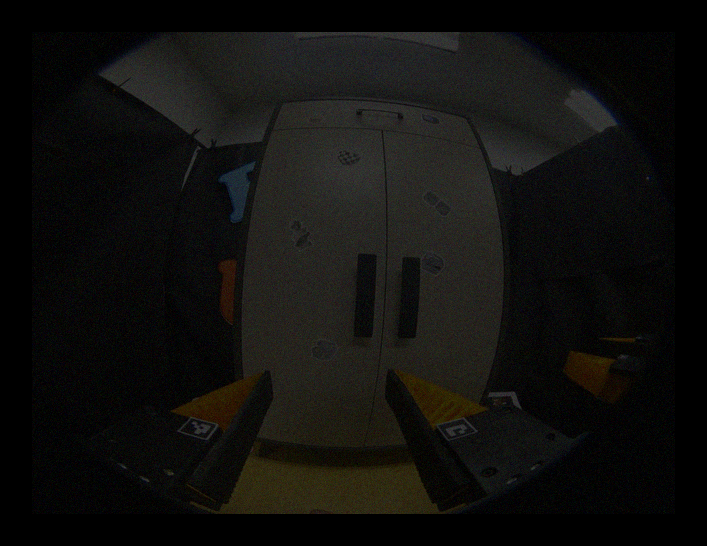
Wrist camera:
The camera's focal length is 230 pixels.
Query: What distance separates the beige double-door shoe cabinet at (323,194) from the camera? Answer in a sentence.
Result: Looking through the camera, the beige double-door shoe cabinet at (323,194) is about 14.7 inches away.
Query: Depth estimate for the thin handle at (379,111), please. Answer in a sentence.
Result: Along the camera's viewing axis, the thin handle at (379,111) is 16.1 inches out.
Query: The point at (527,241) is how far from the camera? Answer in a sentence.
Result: Measured from the camera, the point at (527,241) is 32.9 inches away.
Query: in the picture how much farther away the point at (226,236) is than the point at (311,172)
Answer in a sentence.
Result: With the point at (311,172) set to zero depth, the point at (226,236) sits at 16.6 inches.
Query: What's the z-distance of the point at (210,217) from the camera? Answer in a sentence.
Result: Looking through the camera, the point at (210,217) is about 31.4 inches away.
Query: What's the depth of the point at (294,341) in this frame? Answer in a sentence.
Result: The z-distance from the camera to the point at (294,341) is 13.7 inches.
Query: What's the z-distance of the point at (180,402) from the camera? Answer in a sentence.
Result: The photo places the point at (180,402) at a depth of 24.3 inches.
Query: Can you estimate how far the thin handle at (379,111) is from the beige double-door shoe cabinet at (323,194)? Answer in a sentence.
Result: The distance from the beige double-door shoe cabinet at (323,194) to the thin handle at (379,111) is 12.1 inches.
